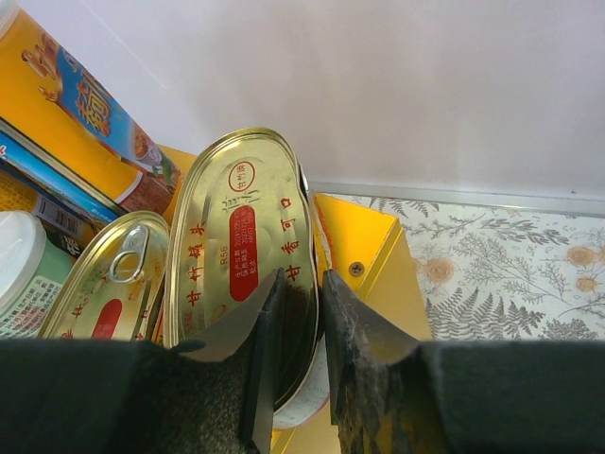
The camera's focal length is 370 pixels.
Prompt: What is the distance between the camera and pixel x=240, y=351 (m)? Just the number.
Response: 0.071

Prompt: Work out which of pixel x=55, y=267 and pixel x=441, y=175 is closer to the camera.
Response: pixel x=55, y=267

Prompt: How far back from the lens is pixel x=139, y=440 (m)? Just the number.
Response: 0.030

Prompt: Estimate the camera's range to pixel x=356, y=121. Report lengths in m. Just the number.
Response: 0.528

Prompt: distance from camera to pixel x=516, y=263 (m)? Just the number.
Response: 0.496

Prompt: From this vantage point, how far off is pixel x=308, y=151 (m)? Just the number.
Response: 0.630

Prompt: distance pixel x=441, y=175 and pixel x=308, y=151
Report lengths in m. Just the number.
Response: 0.220

